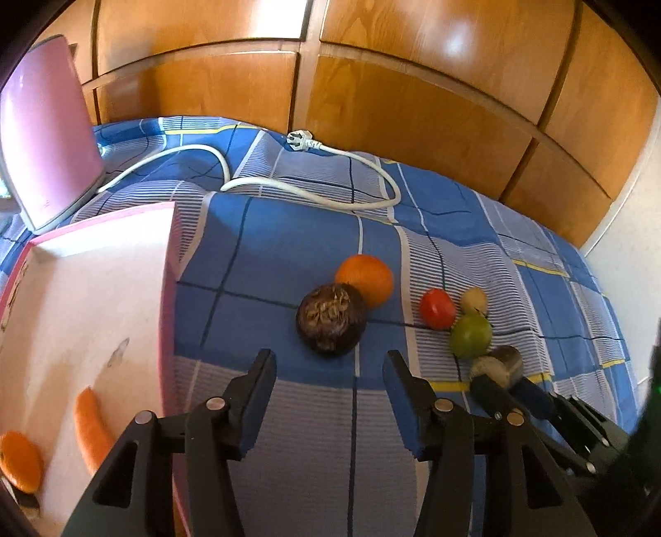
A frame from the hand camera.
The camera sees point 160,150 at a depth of 27 cm.
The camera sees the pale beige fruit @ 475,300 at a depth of 18 cm.
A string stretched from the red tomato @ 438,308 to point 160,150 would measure 40 cm.
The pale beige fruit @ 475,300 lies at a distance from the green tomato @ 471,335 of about 4 cm.
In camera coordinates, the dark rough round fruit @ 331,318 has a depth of 14 cm.
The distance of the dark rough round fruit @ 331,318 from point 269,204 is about 12 cm.
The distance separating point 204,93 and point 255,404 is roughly 39 cm.
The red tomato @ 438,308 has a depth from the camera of 17 cm.
